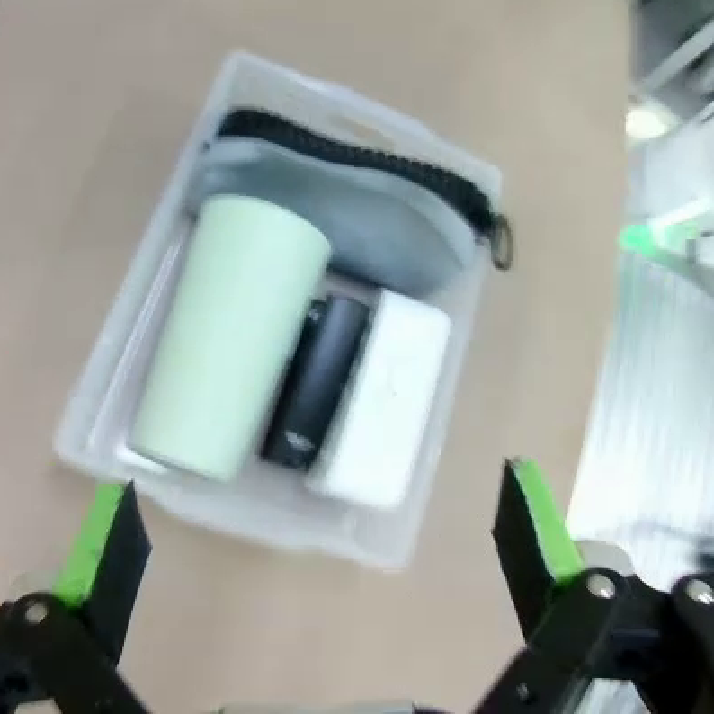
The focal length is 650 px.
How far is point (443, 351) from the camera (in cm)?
40.7
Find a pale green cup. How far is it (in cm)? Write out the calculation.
Location: (258, 259)
Edges: (186, 468), (274, 205)
Apparent span = √((274 - 186)² + (468 - 205)²) = 277 px
Physical span ≈ 16.2 cm
Distance from the camera = focal length · physical span / apparent span = 650 · 16.2 / 277 = 38.0 cm
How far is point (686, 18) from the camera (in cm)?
191.5
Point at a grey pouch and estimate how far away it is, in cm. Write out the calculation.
Location: (398, 238)
Edges: (198, 164), (472, 259)
Apparent span = √((472 - 198)² + (259 - 164)²) = 290 px
Physical span ≈ 18.9 cm
Distance from the camera = focal length · physical span / apparent span = 650 · 18.9 / 290 = 42.4 cm
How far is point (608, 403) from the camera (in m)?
0.680
